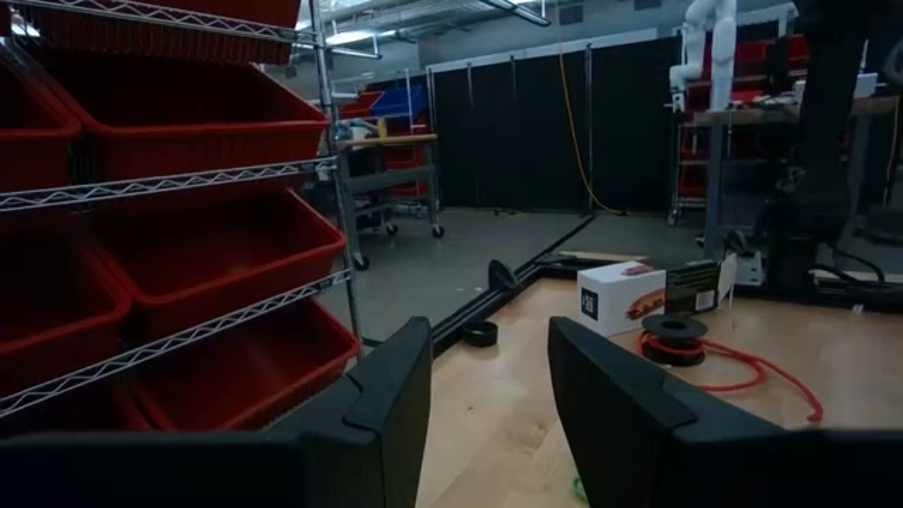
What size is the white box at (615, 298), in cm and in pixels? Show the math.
Actual size ≈ 10.7 cm
Opposite edges: (579, 298), (665, 298)
Size in the image = 665 - 579 = 86 px
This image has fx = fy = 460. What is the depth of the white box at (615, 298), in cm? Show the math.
Distance from the camera = focal length * actual size / size in the image = 460 * 10.7 / 86 = 57.2 cm
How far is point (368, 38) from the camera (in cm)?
524.6
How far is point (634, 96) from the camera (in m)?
4.06
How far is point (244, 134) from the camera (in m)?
1.03
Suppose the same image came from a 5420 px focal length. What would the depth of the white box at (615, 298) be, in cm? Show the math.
Distance from the camera = focal length * actual size / size in the image = 5420 * 10.7 / 86 = 674.3 cm
